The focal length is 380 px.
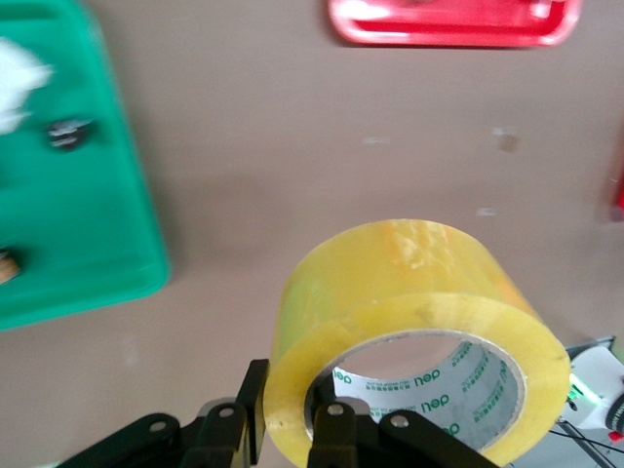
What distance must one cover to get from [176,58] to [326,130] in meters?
0.188

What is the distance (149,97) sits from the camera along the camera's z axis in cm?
40.7

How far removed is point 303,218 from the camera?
0.523 meters

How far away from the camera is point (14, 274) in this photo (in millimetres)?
422

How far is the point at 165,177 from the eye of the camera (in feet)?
1.466

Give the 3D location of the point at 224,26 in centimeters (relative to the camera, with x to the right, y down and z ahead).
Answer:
(-9.6, -22.6, 40.0)

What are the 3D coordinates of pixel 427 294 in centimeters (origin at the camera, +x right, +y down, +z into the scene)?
(3.3, 1.6, 11.0)

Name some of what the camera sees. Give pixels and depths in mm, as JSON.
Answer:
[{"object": "green tray", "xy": [79, 225], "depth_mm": 442}, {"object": "tape", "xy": [418, 312], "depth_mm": 113}]

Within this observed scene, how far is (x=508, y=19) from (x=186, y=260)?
1.731ft

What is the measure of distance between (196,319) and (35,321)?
19.5 centimetres

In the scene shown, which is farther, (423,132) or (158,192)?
(423,132)

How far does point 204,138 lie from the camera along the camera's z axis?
17.39 inches

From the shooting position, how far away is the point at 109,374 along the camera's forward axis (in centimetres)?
53.7

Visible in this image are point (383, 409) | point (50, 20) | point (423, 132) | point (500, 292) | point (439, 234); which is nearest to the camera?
point (500, 292)

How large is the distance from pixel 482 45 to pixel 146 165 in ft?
1.490

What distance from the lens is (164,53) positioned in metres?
0.394

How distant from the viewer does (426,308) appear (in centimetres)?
11.2

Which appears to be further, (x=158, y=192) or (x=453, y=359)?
(x=158, y=192)
